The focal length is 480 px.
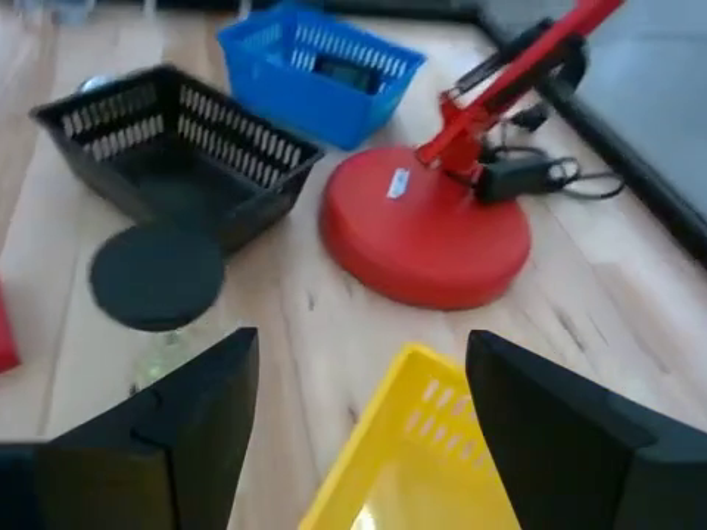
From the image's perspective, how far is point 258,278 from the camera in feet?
0.972

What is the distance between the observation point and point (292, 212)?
1.130 feet

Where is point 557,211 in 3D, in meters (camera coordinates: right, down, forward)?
(0.166, -0.044, 0.404)

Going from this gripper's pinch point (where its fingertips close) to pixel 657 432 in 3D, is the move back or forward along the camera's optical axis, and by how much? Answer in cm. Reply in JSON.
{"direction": "back", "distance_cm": 4.5}

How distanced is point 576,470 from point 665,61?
4088 mm

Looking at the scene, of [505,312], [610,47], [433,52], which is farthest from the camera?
[610,47]

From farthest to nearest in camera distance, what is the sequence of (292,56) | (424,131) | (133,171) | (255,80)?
(292,56) → (424,131) → (255,80) → (133,171)

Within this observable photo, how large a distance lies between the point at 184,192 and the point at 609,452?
1.051 ft

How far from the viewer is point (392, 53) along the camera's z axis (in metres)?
0.439

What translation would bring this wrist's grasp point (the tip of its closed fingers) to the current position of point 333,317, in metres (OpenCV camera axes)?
(-0.015, 0.012, 0.178)

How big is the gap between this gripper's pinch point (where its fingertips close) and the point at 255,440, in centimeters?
14.5

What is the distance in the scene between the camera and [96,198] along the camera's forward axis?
317mm

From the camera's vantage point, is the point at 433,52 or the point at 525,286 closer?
the point at 525,286

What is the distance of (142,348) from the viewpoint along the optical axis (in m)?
0.248

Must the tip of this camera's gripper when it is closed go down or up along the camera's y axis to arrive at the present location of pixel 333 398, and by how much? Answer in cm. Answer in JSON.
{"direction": "down", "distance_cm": 5.1}

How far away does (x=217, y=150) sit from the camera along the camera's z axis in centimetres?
36.6

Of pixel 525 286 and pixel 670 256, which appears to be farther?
pixel 670 256

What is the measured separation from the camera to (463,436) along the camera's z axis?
224 mm

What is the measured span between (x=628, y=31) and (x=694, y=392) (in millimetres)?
4151

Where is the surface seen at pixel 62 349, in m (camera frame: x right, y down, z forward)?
(-0.152, 0.044, 0.238)

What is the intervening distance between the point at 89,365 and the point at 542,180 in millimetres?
319

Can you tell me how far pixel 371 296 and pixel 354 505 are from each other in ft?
0.425

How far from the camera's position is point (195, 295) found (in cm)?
15.9

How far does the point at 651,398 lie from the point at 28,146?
45.1 cm

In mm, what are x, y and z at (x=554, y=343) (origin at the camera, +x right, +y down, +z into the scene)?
(124, 49, 307)

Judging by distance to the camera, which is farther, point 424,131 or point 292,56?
point 292,56

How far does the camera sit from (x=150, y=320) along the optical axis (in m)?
0.150
